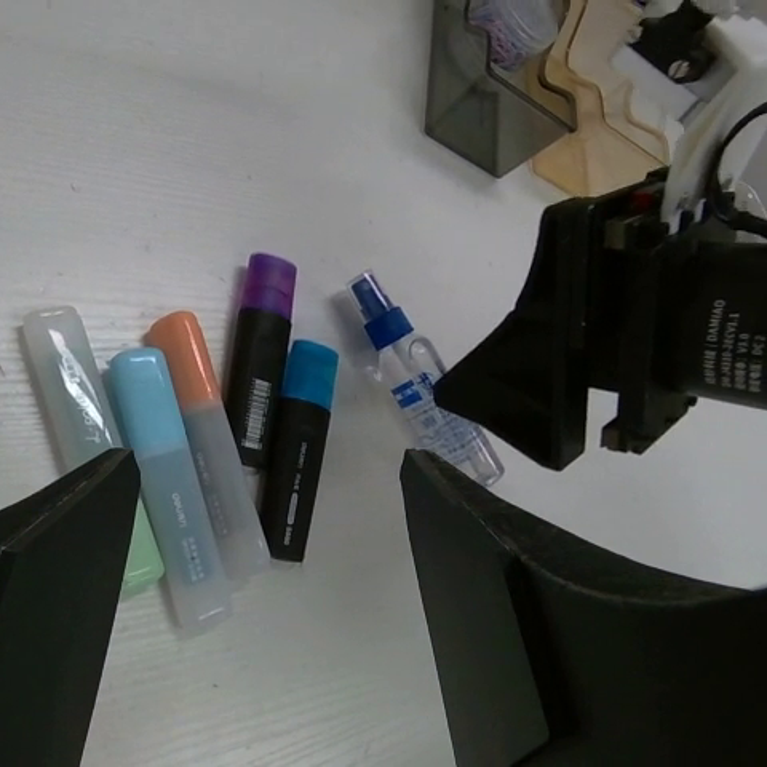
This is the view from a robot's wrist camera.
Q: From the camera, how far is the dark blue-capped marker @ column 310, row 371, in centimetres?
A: 30.6 centimetres
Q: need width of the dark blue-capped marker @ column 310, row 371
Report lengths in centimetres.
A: 2.5 centimetres
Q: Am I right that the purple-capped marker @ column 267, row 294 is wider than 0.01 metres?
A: yep
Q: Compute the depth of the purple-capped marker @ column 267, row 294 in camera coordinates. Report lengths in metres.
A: 0.304 metres
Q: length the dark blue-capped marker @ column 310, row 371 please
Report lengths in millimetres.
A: 104 millimetres
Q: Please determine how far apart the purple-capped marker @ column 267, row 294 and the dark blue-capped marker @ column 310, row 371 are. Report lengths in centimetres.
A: 4.3 centimetres
